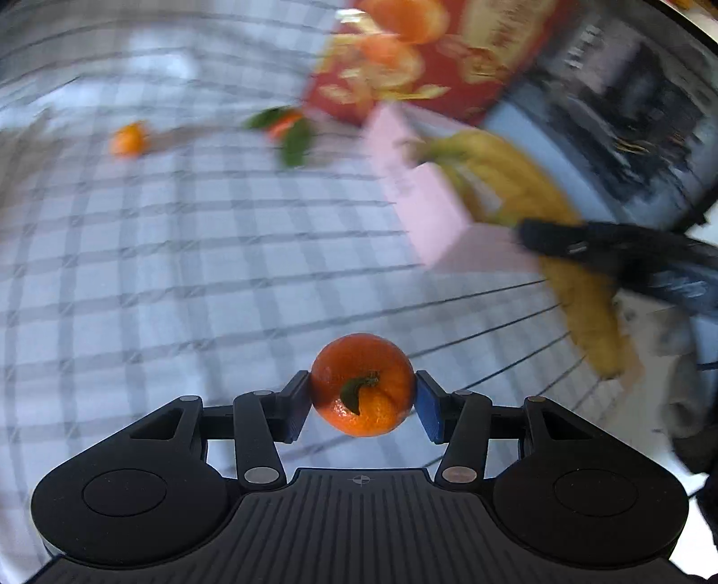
### Determine whether the desk at column 180, row 270 or the small round orange tangerine at column 362, row 384 is closer to the camera.
the small round orange tangerine

### What distance separates the surface at column 128, row 387 from the camera? Give it in centimeters.
15.2cm

### Tell me how far into the scene the surface at column 504, row 232 sits, measured from the camera. Give it in centimeters.
27.5cm

### Which is closer: the surface at column 615, row 395, the surface at column 262, row 431?
the surface at column 262, row 431

